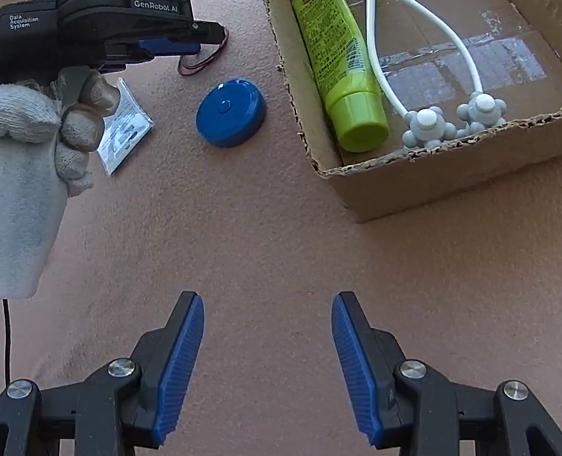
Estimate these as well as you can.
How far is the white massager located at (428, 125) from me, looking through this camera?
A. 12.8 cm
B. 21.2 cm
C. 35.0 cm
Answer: A.
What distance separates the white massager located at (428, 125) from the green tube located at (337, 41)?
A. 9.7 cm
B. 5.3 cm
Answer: A.
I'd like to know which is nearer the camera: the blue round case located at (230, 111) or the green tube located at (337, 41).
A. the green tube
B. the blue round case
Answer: A.
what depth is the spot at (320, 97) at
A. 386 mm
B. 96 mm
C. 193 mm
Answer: C.
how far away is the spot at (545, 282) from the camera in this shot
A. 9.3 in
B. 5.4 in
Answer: B.
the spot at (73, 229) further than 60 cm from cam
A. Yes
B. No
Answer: B.
